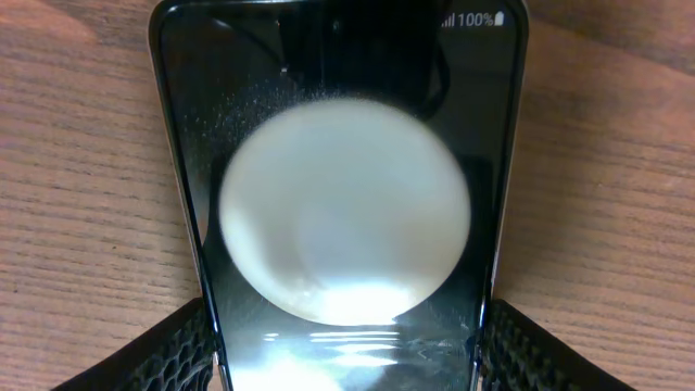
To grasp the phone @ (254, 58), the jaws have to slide left.
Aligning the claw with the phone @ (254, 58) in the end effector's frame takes 1.9cm left and 6.6cm up.
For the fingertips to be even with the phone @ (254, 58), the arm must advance 0.6cm.
